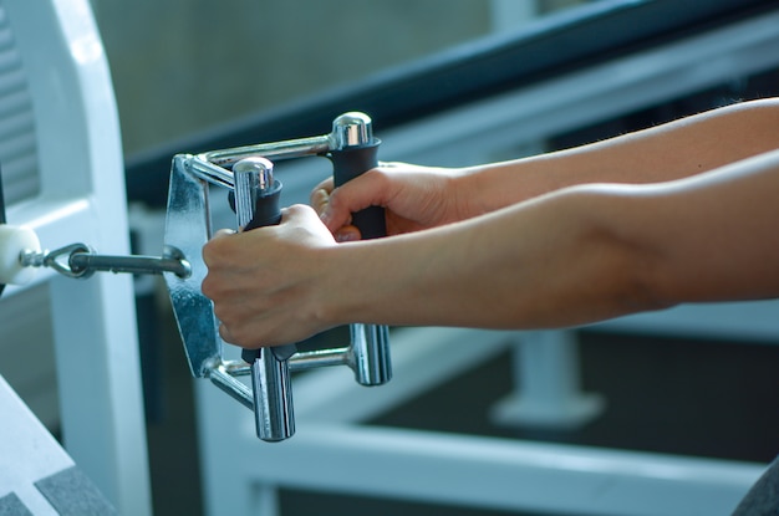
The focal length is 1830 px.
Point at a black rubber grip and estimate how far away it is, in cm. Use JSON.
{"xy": [263, 220], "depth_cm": 125.6}
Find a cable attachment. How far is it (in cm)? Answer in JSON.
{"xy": [105, 262], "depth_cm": 138.8}
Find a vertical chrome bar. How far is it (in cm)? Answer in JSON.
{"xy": [263, 358], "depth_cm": 127.7}
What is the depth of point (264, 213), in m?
1.254
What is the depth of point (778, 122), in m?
1.480
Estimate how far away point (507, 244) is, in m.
1.182
